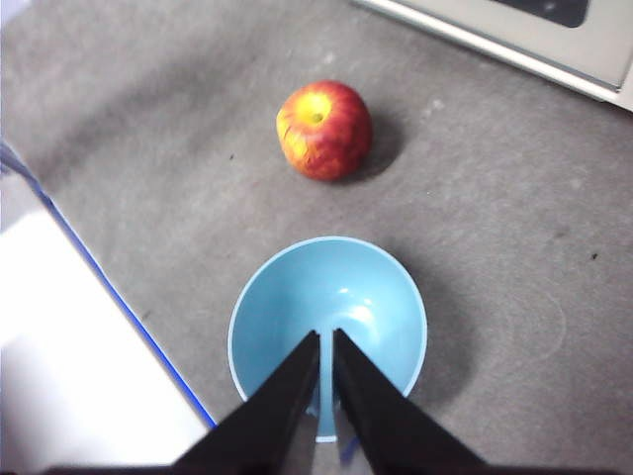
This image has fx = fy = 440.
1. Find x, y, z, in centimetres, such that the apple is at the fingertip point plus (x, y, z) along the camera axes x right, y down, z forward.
(-0.1, -11.3, 19.9)
